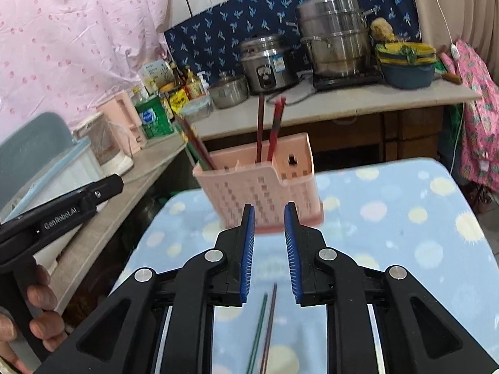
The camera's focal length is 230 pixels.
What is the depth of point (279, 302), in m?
0.272
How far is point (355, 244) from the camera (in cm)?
31.8
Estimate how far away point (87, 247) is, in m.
0.374
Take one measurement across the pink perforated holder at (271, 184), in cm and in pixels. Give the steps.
Real size ~ 15.3 cm
Edges: (248, 144), (265, 230)
Size in pixels = sqrt((265 - 248)**2 + (230 - 144)**2) = 88 px
